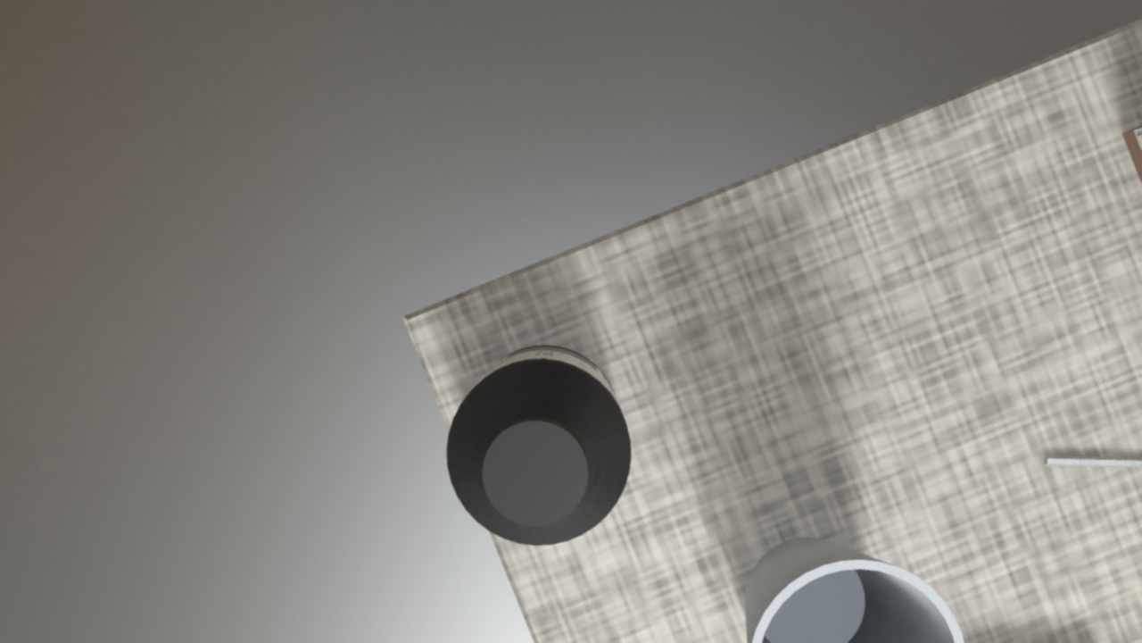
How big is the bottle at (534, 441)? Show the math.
Real size ≈ 6.2 cm
Opposite edges: (501, 359), (573, 537)
Size in pixels = √((573 − 501)² + (537 − 359)²) = 192 px
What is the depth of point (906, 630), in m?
0.576
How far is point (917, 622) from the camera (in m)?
0.561
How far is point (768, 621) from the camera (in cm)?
52.2
